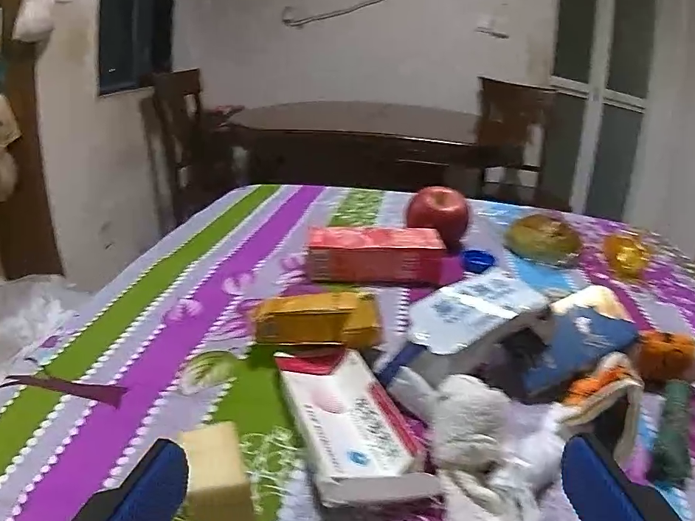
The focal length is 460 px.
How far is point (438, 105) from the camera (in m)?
2.23
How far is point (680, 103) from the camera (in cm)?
199.1
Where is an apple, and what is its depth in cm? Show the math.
Position in the image: (439, 208)
Endpoints: (412, 197), (467, 228)
Apparent size = √((467 - 412)² + (228 - 197)²) = 63 px
Physical size ≈ 7.2 cm
Depth = focal length · physical size / apparent size = 460 · 7.2 / 63 = 52.6 cm
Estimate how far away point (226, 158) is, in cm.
209.5
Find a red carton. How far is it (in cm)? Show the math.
Position in the image: (341, 254)
Endpoints: (308, 252), (443, 257)
Apparent size = √((443 - 308)² + (257 - 252)²) = 135 px
Physical size ≈ 12.9 cm
Depth = focal length · physical size / apparent size = 460 · 12.9 / 135 = 44.0 cm
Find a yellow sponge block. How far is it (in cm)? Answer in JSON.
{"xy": [218, 505], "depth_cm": 18.2}
